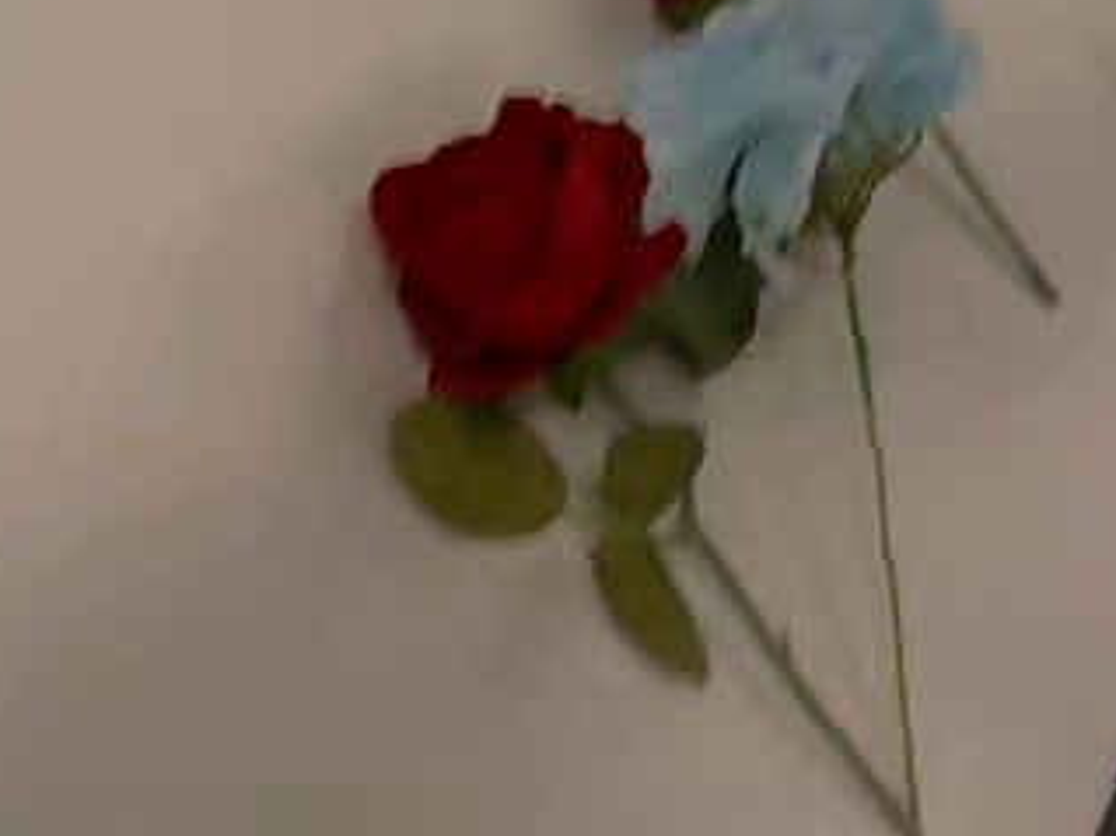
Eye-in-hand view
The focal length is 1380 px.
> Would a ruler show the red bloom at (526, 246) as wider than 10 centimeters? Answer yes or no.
No.
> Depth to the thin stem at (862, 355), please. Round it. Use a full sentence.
In this image, the depth of the thin stem at (862, 355) is roughly 54 centimeters.
